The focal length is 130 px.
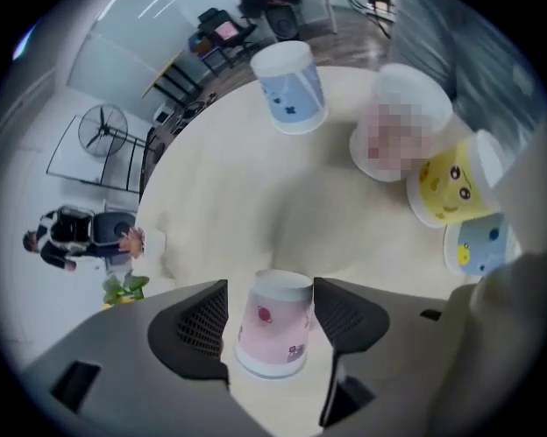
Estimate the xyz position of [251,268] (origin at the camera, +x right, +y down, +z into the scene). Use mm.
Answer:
(-27, 61, 155)

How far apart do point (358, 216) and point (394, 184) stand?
55 mm

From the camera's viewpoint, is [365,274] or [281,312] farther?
[365,274]

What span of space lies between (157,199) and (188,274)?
0.627 feet

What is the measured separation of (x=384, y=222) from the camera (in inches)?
4.38

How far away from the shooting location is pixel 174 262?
0.207m

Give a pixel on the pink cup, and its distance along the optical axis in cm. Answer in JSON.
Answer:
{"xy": [273, 328], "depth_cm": 6.5}

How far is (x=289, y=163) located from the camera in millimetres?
148

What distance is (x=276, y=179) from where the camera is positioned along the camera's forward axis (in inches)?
5.99

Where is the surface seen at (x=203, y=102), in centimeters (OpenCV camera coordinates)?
(-97.4, -162.0, 136.0)

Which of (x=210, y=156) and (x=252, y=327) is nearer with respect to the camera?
(x=252, y=327)

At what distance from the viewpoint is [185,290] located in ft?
0.205

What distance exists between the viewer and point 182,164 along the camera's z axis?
0.715 feet

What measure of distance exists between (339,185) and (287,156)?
0.229 ft

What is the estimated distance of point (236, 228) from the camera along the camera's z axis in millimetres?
166

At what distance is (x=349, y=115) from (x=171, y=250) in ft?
1.164

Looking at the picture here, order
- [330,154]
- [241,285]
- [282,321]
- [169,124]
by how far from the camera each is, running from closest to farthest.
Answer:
[282,321]
[330,154]
[241,285]
[169,124]

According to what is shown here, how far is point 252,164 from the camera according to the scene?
0.164 m
